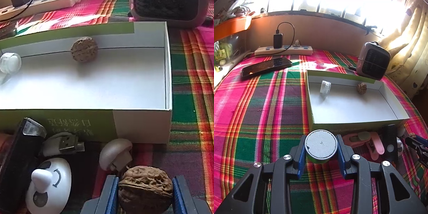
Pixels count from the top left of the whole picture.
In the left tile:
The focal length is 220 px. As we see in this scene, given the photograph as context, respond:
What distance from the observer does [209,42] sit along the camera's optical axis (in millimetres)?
257

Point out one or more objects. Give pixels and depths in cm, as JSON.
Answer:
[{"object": "USB plug", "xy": [64, 143], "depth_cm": 15.0}, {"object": "white egg-shaped gadget", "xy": [49, 189], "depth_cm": 12.1}, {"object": "black block", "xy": [18, 166], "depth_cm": 12.9}]

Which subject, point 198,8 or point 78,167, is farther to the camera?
point 198,8

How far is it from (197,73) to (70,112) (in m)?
0.142

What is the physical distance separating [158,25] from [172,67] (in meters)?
0.053

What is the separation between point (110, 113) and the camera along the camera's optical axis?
0.460 feet

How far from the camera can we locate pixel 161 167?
142 millimetres

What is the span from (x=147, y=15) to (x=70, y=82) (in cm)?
15.6

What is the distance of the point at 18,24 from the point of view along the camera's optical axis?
0.438 metres

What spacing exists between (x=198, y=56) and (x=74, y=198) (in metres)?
0.200

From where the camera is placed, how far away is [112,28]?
248mm

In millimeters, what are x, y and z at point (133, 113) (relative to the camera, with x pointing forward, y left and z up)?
(136, -16, -4)

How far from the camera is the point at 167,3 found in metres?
0.269

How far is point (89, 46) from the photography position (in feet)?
0.782

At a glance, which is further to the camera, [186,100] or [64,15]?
[64,15]

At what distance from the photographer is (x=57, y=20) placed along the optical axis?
39.3 centimetres

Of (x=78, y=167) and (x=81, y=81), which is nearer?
(x=78, y=167)

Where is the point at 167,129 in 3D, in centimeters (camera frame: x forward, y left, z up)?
(14.1, -4.0, -1.5)
